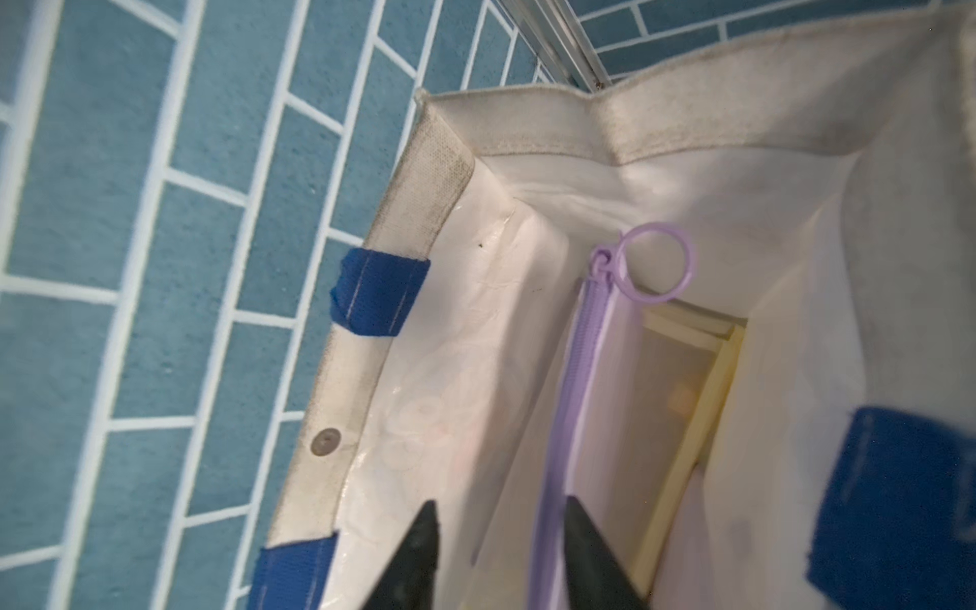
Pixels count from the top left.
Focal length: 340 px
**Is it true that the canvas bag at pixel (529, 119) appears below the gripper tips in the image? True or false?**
false

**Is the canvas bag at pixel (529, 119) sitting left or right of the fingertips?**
right

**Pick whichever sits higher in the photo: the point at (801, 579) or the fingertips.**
the fingertips

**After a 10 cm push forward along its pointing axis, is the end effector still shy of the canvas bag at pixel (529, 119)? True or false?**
false

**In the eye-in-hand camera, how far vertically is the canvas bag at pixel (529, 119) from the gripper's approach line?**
9.1 cm up

